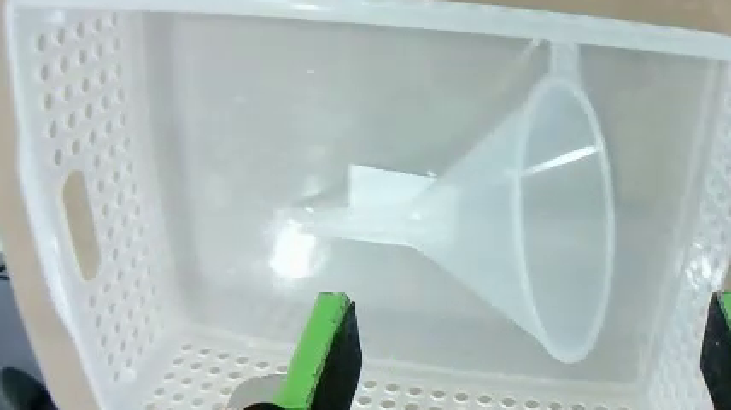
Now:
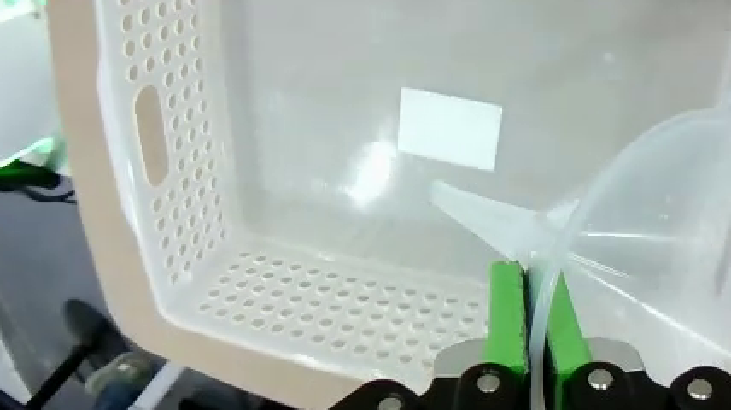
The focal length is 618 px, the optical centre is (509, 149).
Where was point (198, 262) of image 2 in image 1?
[140, 358]
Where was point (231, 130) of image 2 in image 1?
[164, 214]
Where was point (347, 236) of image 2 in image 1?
[296, 324]
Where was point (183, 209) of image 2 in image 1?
[120, 303]
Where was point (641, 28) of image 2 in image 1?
[609, 93]
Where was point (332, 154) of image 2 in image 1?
[275, 238]
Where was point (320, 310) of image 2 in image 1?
hidden
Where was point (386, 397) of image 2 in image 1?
on the gripper
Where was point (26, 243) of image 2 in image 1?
out of view
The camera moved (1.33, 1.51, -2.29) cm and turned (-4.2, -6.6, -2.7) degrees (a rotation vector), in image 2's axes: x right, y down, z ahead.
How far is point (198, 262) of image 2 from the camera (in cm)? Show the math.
Same point in image 1: (140, 358)
Lens distortion: too large to triangulate
Depth by eye ≈ 32.7 cm
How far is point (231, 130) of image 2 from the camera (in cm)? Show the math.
Same point in image 1: (164, 214)
Lens distortion: too large to triangulate
Depth by eye ≈ 33.4 cm
